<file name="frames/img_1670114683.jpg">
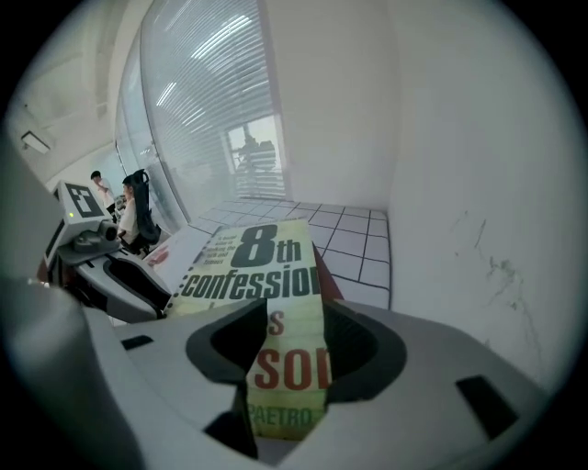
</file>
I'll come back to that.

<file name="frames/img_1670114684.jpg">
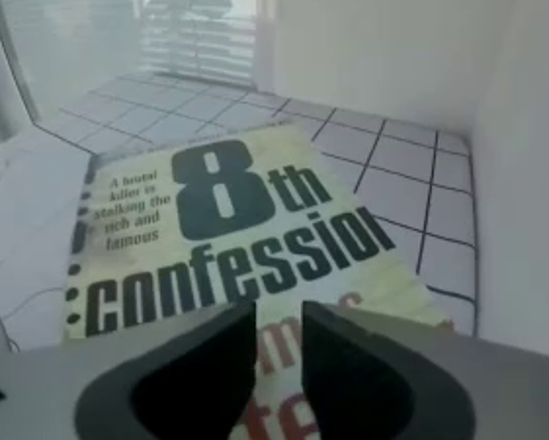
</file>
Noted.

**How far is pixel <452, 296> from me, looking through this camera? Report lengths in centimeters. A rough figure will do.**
about 20 cm

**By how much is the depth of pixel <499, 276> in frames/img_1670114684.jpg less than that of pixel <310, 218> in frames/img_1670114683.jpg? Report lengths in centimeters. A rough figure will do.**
16 cm

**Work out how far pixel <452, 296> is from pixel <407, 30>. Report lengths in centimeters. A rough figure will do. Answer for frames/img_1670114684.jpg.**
about 27 cm

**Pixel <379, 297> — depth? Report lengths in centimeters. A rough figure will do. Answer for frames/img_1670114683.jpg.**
about 16 cm

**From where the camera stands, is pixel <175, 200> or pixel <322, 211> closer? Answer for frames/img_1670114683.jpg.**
pixel <322, 211>

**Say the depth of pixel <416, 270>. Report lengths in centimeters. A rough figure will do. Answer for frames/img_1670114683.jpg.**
about 12 cm

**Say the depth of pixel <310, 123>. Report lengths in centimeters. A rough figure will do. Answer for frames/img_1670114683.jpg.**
about 28 cm

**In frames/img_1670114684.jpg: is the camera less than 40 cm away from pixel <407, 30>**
yes

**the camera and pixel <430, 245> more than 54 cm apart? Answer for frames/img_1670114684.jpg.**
no

